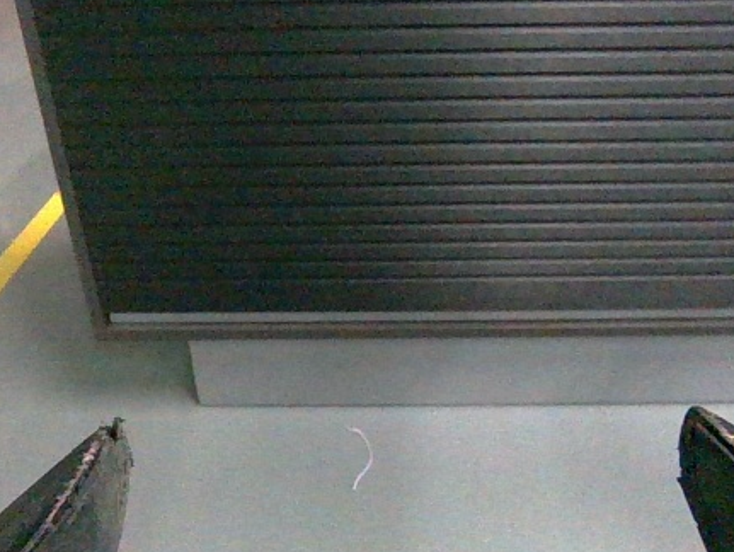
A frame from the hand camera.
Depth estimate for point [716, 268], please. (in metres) 0.773 m
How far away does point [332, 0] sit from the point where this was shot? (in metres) 0.628 m
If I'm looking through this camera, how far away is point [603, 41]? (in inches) 25.7 in
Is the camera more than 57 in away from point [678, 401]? No
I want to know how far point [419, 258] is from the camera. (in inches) 29.8 in
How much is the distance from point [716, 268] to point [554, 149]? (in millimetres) 242 mm
